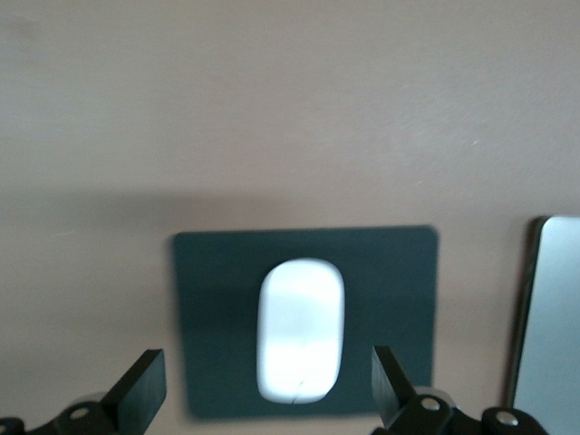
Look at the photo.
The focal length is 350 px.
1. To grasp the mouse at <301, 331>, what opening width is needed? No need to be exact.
7 centimetres
